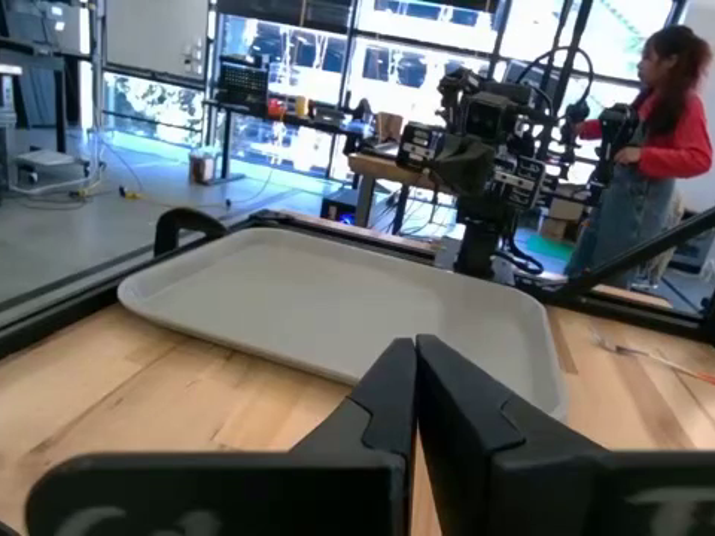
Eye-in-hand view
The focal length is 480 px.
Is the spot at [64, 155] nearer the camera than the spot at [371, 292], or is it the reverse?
the spot at [371, 292]

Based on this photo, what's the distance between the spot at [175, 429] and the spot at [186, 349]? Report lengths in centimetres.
11 centimeters

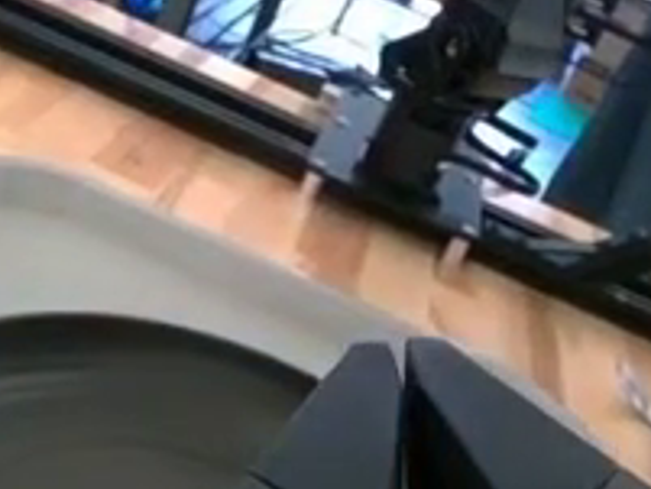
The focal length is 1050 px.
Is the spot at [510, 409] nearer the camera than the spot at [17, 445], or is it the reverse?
the spot at [510, 409]

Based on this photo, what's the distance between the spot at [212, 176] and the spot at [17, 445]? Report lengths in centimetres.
31 centimeters

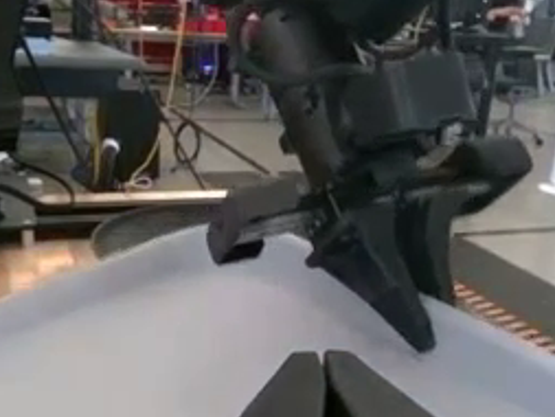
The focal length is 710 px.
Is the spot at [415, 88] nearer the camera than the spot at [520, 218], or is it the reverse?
the spot at [415, 88]

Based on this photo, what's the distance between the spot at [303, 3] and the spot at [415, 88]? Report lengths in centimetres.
8 centimeters

